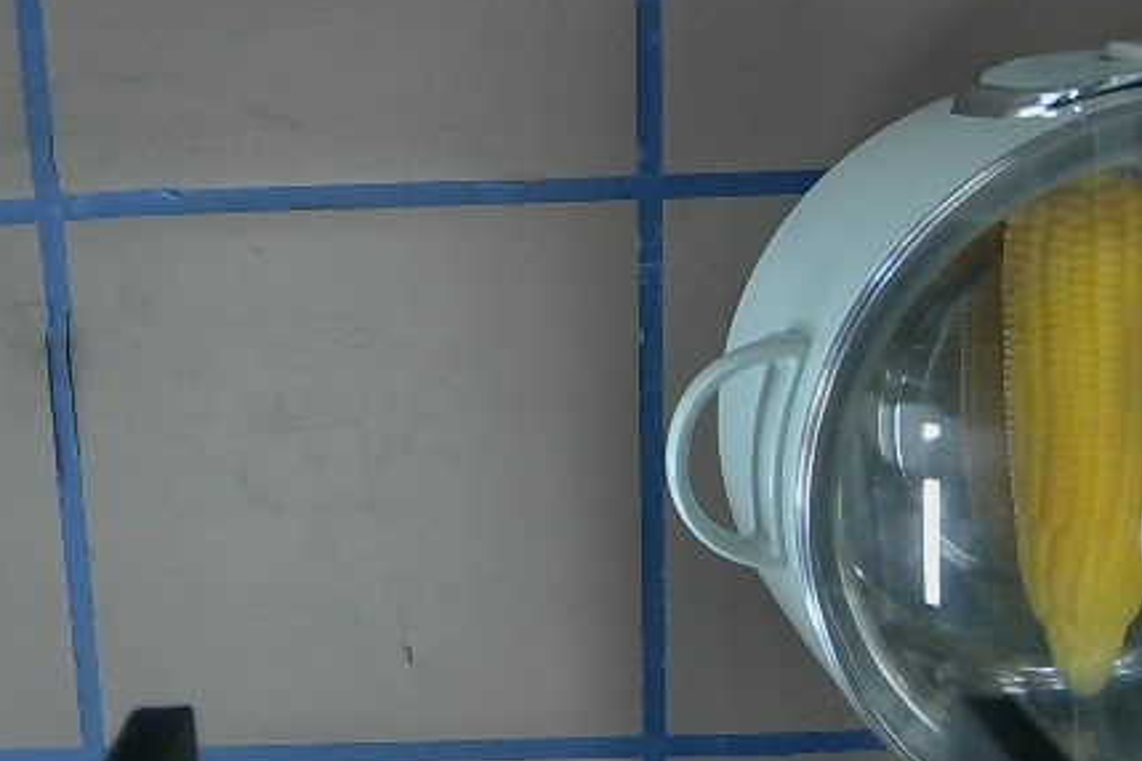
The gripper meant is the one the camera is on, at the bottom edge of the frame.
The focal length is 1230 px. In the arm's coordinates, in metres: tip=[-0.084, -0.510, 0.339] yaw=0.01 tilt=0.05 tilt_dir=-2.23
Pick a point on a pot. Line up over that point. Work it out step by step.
Pot: at (954, 525)
Going straight down, the gripper lands at: (523, 312)
Offset right in the picture ~ 0.158 m
Offset up in the picture ~ -0.074 m
Picture right, in the arm's axes = (cos(yaw), sin(yaw)) = (cos(0.01), sin(0.01)) = (1.000, 0.010)
Picture up, in the arm's axes = (-sin(yaw), cos(yaw)) = (-0.010, 1.000)
Move = offset right * picture right + offset up * picture up = 0.158 * (1.000, 0.010) + (-0.074) * (-0.010, 1.000) = (0.159, -0.072) m
New position = tip + move = (-0.084, -0.510) + (0.159, -0.072) = (0.075, -0.582) m
Distance to move = sqrt(0.159**2 + (-0.072)**2) = 0.175 m
Lined up to begin with (within 0.02 m)? 0.175 >= 0.02, so no
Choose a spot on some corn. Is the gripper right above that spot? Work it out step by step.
Corn: at (1084, 246)
Going straight down, the gripper lands at: (523, 312)
Offset right in the picture ~ 0.179 m
Offset up in the picture ~ 0.034 m
Picture right, in the arm's axes = (cos(yaw), sin(yaw)) = (cos(0.01), sin(0.01)) = (1.000, 0.010)
Picture up, in the arm's axes = (-sin(yaw), cos(yaw)) = (-0.010, 1.000)
Move = offset right * picture right + offset up * picture up = 0.179 * (1.000, 0.010) + 0.034 * (-0.010, 1.000) = (0.179, 0.036) m
New position = tip + move = (-0.084, -0.510) + (0.179, 0.036) = (0.095, -0.474) m
Distance to move = sqrt(0.179**2 + 0.036**2) = 0.183 m
Lined up (within 0.02 m)? 0.183 >= 0.02, so no
